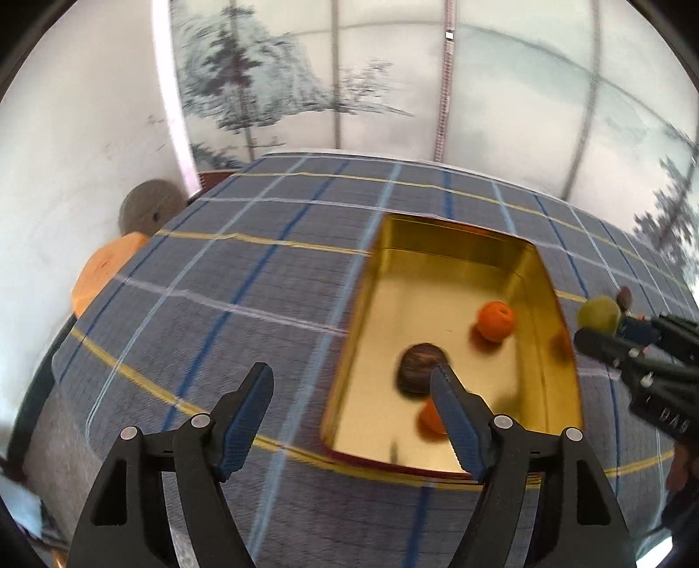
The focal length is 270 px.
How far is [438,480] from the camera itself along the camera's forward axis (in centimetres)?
14.4

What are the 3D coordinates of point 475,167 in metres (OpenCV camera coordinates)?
(0.427, -0.432, 0.766)

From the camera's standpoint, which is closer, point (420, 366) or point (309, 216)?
point (420, 366)

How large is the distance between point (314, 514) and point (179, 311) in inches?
9.24

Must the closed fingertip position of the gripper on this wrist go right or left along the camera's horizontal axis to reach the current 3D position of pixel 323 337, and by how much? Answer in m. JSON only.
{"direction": "left", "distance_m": 0.023}

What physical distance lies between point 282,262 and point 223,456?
252 millimetres

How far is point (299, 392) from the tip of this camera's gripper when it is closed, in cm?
8.3

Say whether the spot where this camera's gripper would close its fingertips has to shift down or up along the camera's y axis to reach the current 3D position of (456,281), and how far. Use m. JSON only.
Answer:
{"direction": "up", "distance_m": 0.050}

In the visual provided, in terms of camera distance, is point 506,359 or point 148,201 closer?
point 506,359

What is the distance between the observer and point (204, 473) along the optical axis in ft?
0.163

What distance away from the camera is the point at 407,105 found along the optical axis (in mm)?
745

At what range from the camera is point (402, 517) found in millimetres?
127

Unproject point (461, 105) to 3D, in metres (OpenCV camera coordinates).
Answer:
(0.351, -0.596, 0.635)

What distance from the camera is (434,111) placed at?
0.697m

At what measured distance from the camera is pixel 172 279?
0.281 metres

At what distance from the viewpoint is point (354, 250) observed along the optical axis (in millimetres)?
307

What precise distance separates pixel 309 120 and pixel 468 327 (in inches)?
45.84

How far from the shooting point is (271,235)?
0.332 meters

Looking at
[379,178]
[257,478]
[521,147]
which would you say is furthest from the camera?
[521,147]

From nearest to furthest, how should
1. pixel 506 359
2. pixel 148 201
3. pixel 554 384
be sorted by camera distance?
pixel 554 384 < pixel 506 359 < pixel 148 201

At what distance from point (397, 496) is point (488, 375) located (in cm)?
12.1

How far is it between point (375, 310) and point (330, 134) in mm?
1081

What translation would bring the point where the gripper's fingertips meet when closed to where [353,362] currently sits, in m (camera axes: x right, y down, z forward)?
(0.003, 0.018, 0.075)

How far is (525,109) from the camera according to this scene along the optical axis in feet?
1.803

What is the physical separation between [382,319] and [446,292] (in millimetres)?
77

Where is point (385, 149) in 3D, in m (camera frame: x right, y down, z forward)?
(0.138, -0.558, 0.917)

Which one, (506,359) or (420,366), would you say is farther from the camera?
(506,359)
